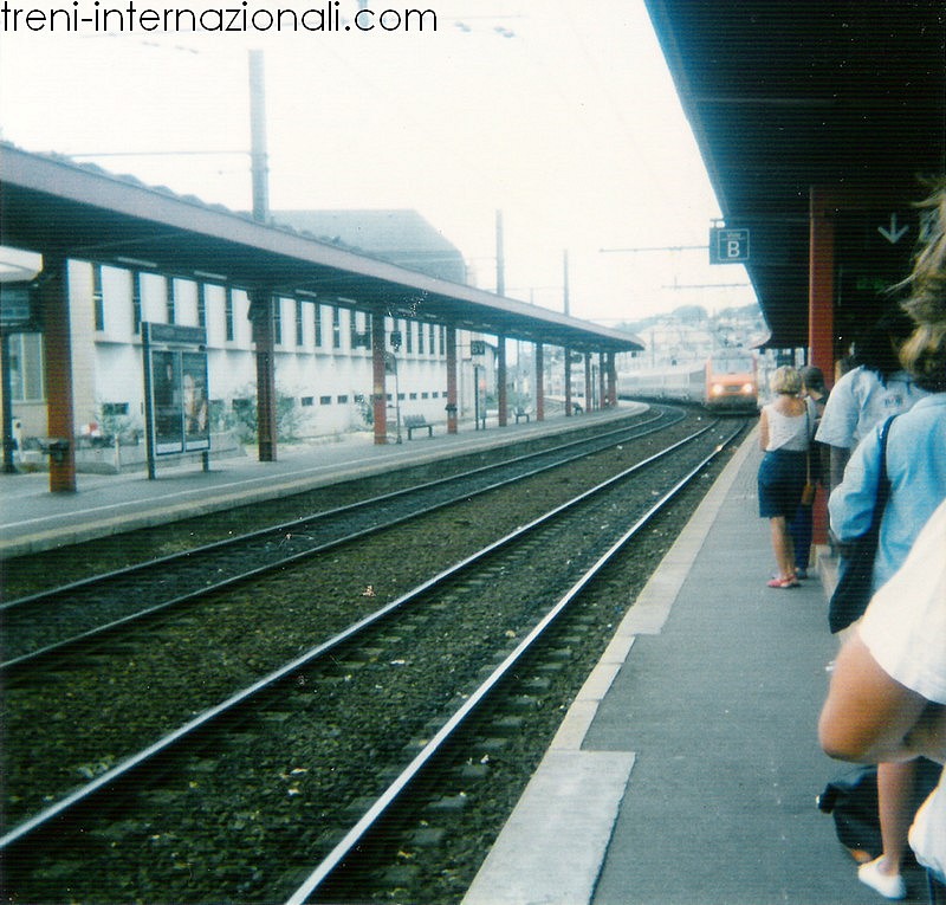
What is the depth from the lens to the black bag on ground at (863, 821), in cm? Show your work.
Opposite edges: (935, 764), (853, 859)
Physical size across the line of sight ≈ 35.4 cm
Size in pixels = √((935 - 853)² + (859 - 764)²) = 125 px
Focal length ≈ 1120 px
Depth = focal length · physical size / size in pixels = 1120 · 35.4 / 125 = 317.2 cm
